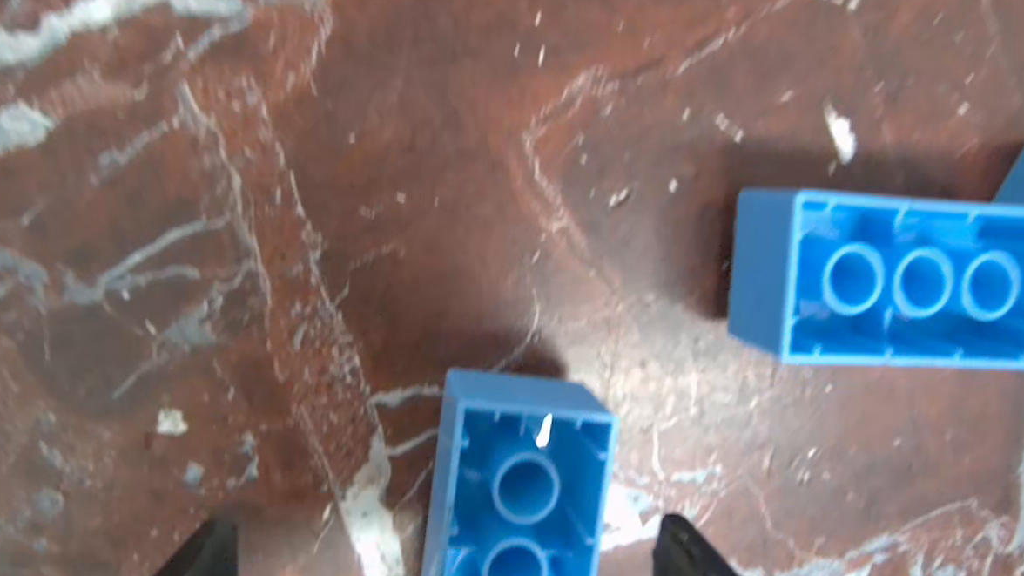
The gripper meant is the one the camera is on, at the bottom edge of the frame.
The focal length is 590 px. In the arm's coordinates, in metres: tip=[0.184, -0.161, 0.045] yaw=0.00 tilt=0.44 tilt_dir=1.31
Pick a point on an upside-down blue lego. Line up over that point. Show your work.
Upside-down blue lego: pixel (514, 559)
Where the gripper would land: (417, 458)
Error right in the picture ~ 0.018 m
Error up in the picture ~ -0.014 m
Picture right, in the arm's axes = (cos(yaw), sin(yaw)) = (cos(0.00), sin(0.00)) = (1.000, 0.000)
Picture up, in the arm's axes = (-sin(yaw), cos(yaw)) = (0.000, 1.000)
Move = error right * picture right + error up * picture up = 0.018 * (1.000, 0.000) + (-0.014) * (0.000, 1.000) = (0.018, -0.014) m
Goal = tip + move = (0.184, -0.161) + (0.018, -0.014) = (0.202, -0.175) m
Length of the move = sqrt(0.018**2 + (-0.014)**2) = 0.023 m
Already lined up (within 0.02 m)? 0.023 >= 0.02, so no
